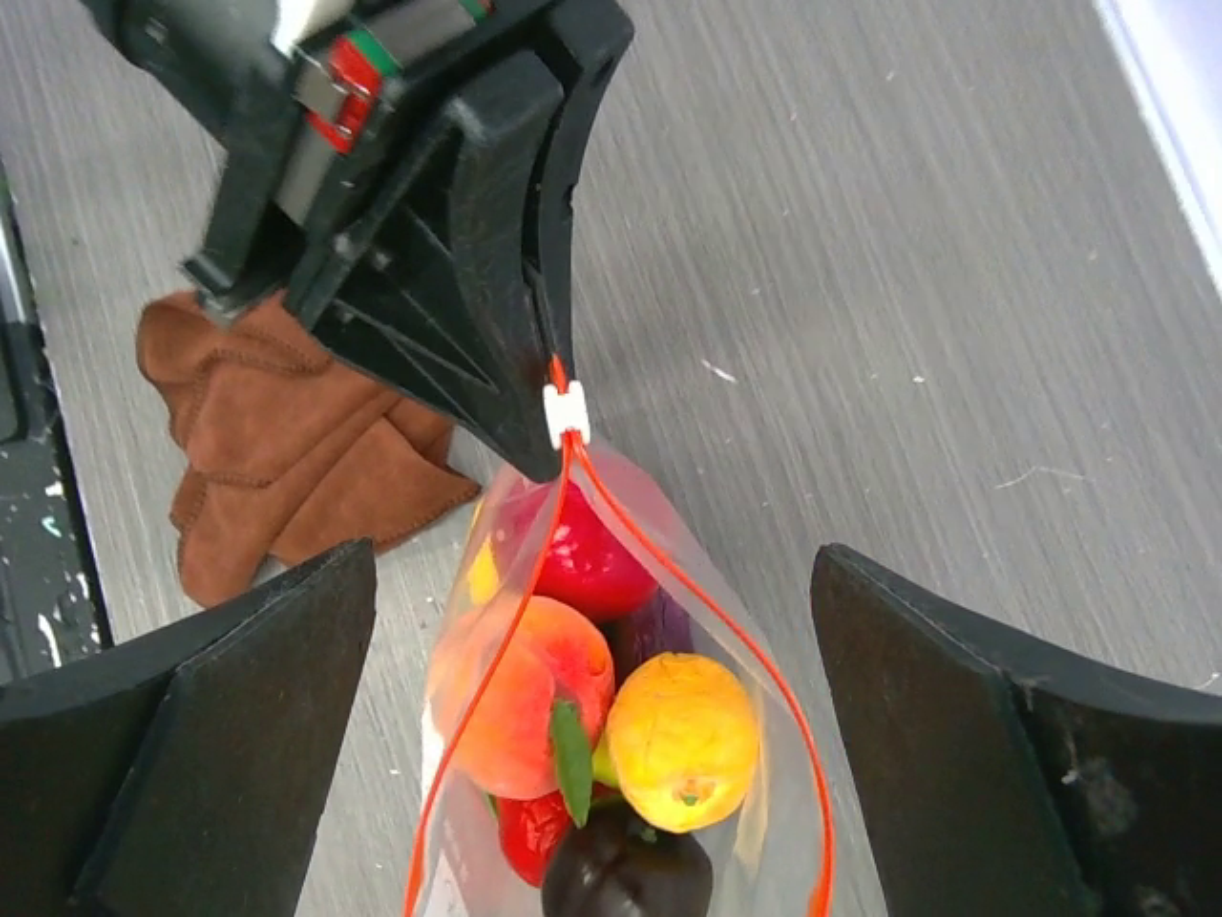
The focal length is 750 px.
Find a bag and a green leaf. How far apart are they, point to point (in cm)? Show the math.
Bag: at (608, 696), depth ≈ 28.4 cm
Green leaf: at (569, 744), depth ≈ 26.5 cm
Difference across the image ≈ 1.8 cm
Depth difference = 28.4 − 26.5 = 1.9 cm
Total distance = √(difference across the image² + depth difference²) = √(1.8² + 1.9²) = 2.6 cm
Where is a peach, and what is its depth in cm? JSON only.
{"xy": [558, 658], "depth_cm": 27.7}
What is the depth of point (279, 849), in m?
0.105
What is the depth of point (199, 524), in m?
0.400
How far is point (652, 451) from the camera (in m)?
0.442
